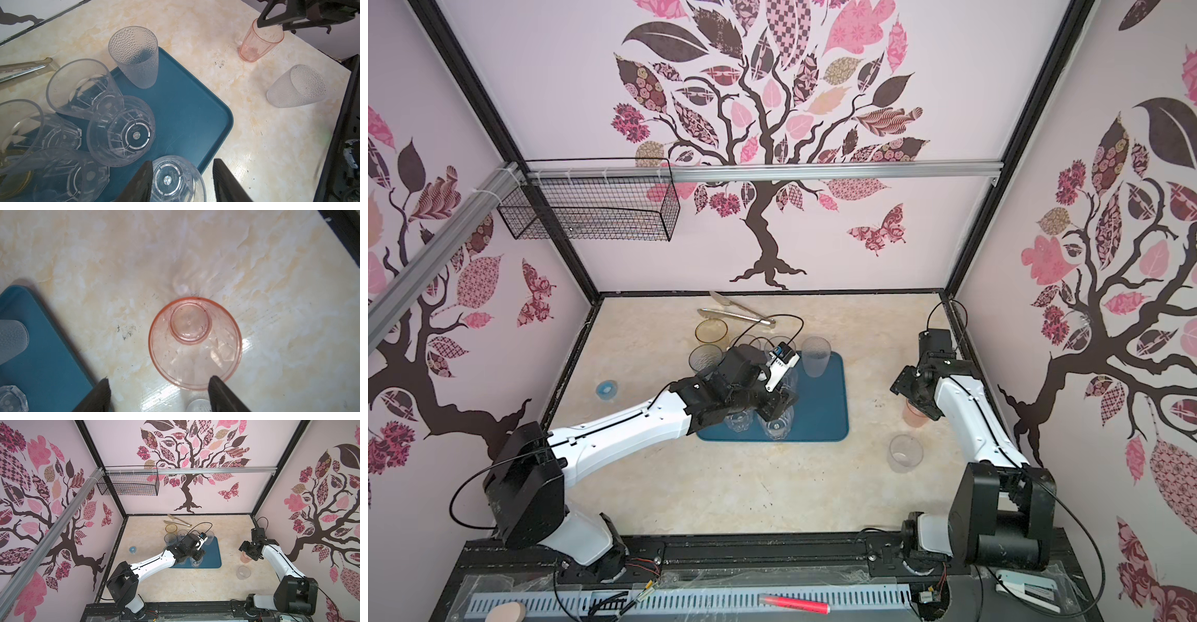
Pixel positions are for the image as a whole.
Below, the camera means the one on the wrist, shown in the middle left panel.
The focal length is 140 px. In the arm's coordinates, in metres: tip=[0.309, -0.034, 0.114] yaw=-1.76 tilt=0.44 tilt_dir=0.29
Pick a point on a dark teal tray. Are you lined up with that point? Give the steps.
Dark teal tray: at (46, 358)
Where the gripper would land: (173, 337)
Gap right in the image ≈ -0.205 m
Gap up in the image ≈ -0.045 m
Image right, in the arm's axes = (cos(yaw), sin(yaw)) = (cos(-1.76), sin(-1.76)) = (-0.188, -0.982)
Image up, in the arm's axes = (-sin(yaw), cos(yaw)) = (0.982, -0.188)
Move = gap right * image right + gap up * image up = -0.205 * (-0.188, -0.982) + (-0.045) * (0.982, -0.188) = (-0.006, 0.210) m
Target = tip + move = (0.309, -0.034) + (-0.006, 0.210) = (0.303, 0.176) m
Distance to move = sqrt((-0.006)^2 + 0.210^2) = 0.210 m
Lined up (within 0.02 m)? 0.210 >= 0.02, so no
